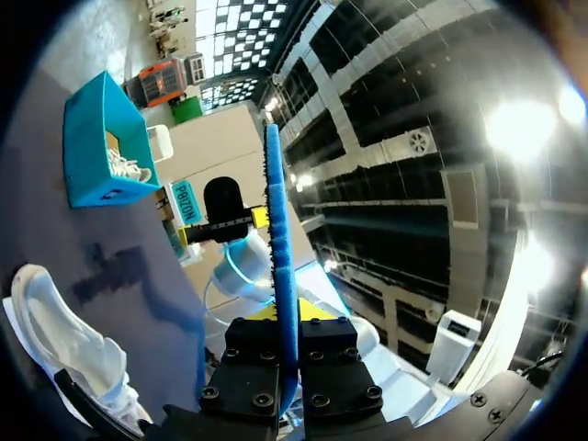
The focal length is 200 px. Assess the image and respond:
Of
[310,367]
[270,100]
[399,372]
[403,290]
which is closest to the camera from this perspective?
[310,367]

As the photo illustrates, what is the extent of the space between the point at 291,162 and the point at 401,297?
700.8 cm

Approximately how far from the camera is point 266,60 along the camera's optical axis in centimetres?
601.1

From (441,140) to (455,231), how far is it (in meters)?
2.429

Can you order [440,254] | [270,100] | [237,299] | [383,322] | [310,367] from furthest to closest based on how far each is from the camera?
1. [270,100]
2. [383,322]
3. [440,254]
4. [237,299]
5. [310,367]

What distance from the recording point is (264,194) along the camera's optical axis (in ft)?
7.840

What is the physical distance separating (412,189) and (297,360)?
575.6cm

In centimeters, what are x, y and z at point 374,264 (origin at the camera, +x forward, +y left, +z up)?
(646.0, -296.1, -139.7)

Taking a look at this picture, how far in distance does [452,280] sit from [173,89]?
799.9cm

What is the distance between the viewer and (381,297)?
647.9cm

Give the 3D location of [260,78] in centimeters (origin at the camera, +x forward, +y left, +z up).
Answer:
(685.3, 142.3, 661.9)

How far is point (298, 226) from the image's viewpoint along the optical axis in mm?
2389

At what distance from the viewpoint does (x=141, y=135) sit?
1.651 feet

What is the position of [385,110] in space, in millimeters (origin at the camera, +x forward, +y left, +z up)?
(4246, -2585, 3174)

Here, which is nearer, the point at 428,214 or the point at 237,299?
the point at 237,299

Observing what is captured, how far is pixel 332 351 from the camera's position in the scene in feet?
0.227

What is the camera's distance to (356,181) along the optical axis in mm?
6137

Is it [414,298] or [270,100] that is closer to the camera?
[414,298]

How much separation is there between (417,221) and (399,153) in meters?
1.985

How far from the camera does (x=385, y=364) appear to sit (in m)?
0.531

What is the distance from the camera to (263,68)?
656.4 centimetres

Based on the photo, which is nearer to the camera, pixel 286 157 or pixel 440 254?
pixel 440 254

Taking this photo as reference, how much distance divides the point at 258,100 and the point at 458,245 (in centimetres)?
951.4
